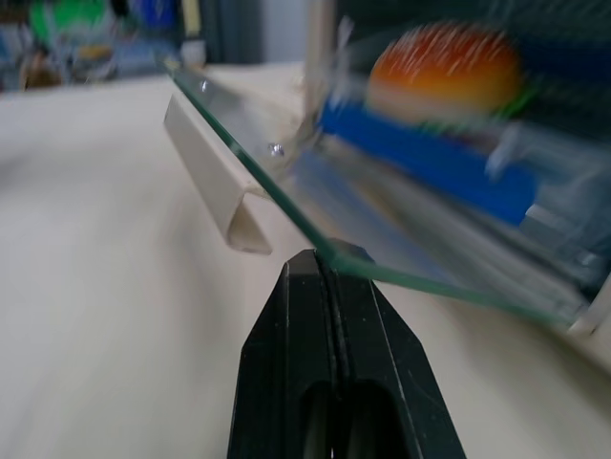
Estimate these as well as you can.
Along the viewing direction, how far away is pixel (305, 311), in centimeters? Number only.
6.7

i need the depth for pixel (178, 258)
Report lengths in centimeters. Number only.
22.2

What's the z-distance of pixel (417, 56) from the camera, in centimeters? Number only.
22.9

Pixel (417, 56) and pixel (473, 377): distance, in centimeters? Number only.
18.2

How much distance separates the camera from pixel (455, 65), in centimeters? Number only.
21.1

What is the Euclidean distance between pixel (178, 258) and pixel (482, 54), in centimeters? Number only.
20.6

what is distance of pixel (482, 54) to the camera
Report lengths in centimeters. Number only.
20.5

